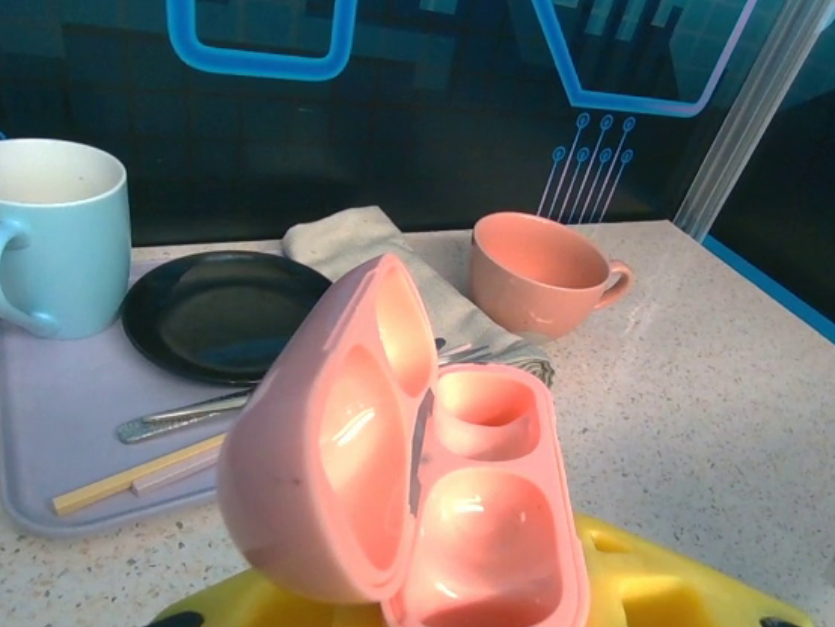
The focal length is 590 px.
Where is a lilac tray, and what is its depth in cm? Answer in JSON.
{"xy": [64, 394], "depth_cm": 34.2}
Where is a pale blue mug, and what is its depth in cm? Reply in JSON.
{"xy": [59, 232], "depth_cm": 31.9}
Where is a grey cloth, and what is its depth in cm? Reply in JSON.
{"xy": [335, 243], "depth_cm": 49.7}
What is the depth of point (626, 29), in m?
0.589
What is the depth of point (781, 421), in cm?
51.2
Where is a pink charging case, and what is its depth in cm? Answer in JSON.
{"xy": [391, 480], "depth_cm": 6.9}
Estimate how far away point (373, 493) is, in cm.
6.6
